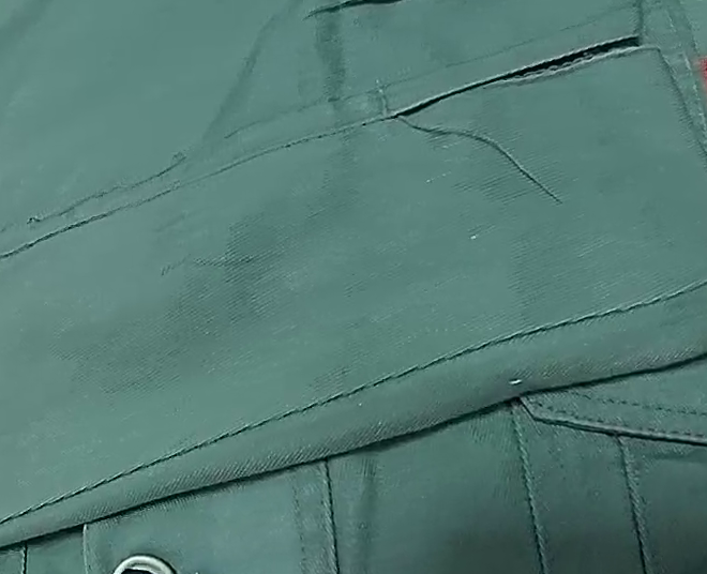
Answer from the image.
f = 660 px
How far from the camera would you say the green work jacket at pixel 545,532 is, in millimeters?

106 mm

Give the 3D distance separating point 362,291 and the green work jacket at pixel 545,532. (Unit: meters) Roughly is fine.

0.06 m

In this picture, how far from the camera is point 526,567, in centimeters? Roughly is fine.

10 cm

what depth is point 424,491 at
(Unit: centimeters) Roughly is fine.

11 cm

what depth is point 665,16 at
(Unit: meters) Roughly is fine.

0.15 m

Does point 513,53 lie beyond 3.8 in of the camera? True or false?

true

